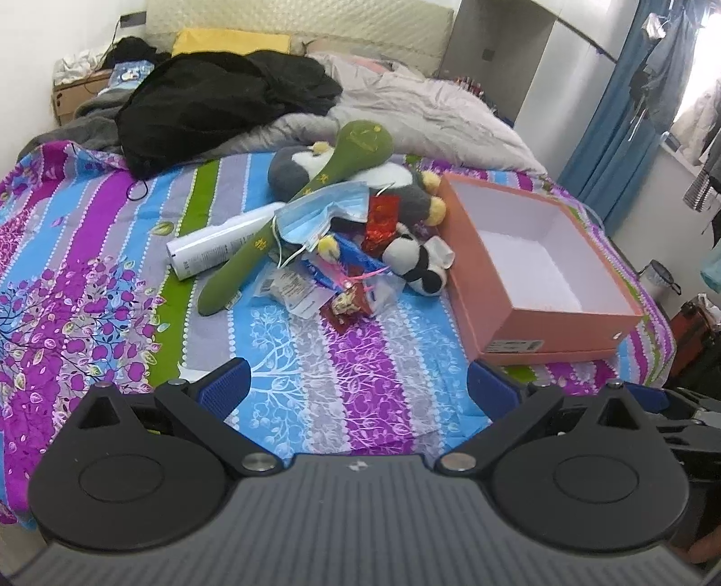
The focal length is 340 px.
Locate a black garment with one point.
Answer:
(216, 104)

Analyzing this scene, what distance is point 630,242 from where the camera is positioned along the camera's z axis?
6.244ft

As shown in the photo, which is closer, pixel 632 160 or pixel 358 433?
pixel 358 433

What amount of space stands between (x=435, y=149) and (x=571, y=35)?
1709mm

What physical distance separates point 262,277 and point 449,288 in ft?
0.946

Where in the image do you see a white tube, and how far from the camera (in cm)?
(221, 245), 45.4 cm

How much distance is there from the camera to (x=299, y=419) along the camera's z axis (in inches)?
13.47

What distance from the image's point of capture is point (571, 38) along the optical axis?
53.34 inches

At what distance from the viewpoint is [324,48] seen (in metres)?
1.589

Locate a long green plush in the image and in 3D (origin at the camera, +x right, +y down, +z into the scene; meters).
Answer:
(254,252), at (-0.145, -0.043, 0.449)

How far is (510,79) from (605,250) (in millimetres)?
1605

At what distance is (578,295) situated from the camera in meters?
0.588

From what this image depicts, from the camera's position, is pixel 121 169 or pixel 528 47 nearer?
pixel 121 169

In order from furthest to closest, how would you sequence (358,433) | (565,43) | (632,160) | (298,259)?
(632,160), (565,43), (298,259), (358,433)

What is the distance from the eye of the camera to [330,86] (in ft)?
3.108

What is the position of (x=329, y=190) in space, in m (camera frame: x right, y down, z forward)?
(-0.048, -0.145, 0.511)

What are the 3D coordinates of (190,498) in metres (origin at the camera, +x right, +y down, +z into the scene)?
(-0.030, 0.038, 0.045)

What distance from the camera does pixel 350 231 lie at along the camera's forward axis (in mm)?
542

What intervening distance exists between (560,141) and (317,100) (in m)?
2.102

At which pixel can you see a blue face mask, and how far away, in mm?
(322, 214), 505 mm

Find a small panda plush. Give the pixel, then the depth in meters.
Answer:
(416,264), 0.499 meters

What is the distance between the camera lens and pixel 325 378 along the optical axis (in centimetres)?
38.9

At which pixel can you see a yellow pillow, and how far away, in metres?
[230, 40], 1.322 metres
